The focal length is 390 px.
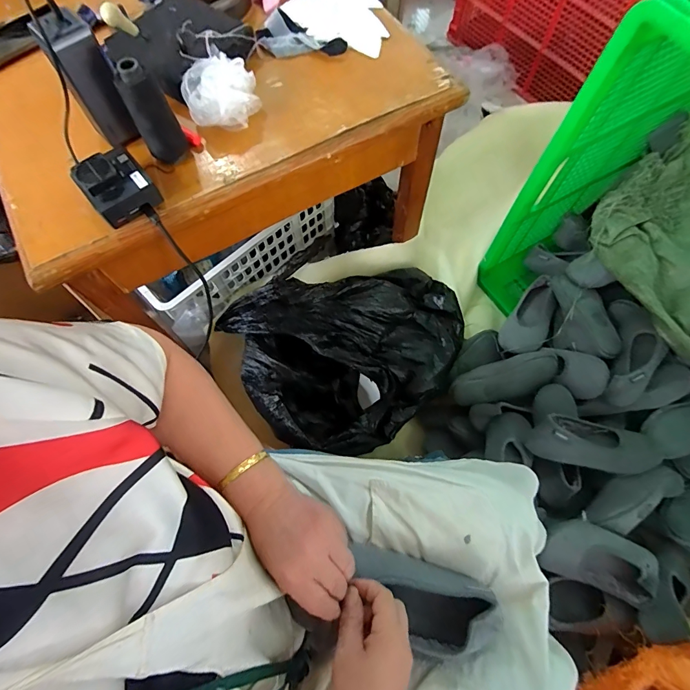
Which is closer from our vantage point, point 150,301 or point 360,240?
point 150,301

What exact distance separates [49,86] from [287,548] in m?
0.74

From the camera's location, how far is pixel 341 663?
34.0 centimetres

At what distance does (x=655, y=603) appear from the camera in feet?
2.15

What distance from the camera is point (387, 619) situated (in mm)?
358

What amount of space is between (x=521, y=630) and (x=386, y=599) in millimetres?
191

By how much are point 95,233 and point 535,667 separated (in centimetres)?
69.0

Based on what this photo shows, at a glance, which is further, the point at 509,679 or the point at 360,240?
the point at 360,240

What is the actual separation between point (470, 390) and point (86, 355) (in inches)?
28.75

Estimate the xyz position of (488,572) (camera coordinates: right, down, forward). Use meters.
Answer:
(0.171, 0.271, 0.464)

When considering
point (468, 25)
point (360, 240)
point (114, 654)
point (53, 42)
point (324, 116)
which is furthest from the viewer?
point (468, 25)

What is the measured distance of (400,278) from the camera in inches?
34.99

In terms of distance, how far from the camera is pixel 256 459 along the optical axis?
1.302 feet

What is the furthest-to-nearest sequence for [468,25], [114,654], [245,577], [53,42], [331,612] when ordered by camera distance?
1. [468,25]
2. [53,42]
3. [331,612]
4. [245,577]
5. [114,654]

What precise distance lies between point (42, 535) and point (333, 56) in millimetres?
661

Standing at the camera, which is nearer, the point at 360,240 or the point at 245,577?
the point at 245,577

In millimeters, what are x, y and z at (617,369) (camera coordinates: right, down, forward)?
(569, 51, 813)

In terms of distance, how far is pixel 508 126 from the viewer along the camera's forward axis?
1.19 meters

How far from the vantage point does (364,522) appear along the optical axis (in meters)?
0.47

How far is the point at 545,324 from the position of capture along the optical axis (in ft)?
3.02

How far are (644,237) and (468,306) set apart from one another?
0.41 metres

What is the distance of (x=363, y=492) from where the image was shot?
474mm

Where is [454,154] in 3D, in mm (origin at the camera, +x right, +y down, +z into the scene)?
(330, -576, 1173)
